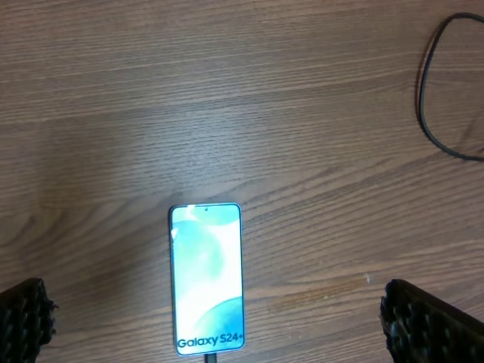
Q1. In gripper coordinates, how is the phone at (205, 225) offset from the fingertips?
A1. 0.2 centimetres left, 11.9 centimetres down, 21.6 centimetres forward

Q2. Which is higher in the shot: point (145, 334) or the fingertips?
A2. the fingertips

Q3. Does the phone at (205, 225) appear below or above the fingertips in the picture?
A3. above

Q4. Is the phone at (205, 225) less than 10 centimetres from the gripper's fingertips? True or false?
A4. false

